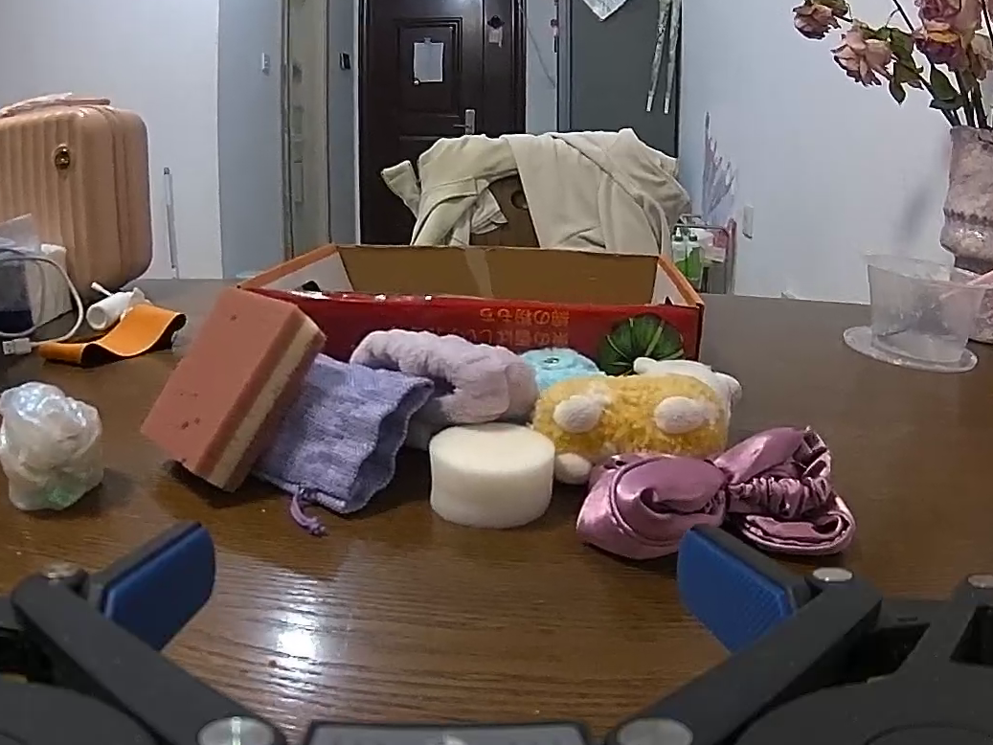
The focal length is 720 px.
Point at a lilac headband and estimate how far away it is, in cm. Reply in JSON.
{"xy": [447, 370], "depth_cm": 35.8}
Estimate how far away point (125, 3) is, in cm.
263.4
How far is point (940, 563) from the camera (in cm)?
26.9
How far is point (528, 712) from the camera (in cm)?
20.8
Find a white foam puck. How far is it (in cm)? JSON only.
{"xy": [490, 475], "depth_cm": 31.6}
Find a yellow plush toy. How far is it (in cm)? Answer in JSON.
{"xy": [629, 417], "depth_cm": 34.1}
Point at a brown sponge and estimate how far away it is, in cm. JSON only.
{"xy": [232, 398], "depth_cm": 34.0}
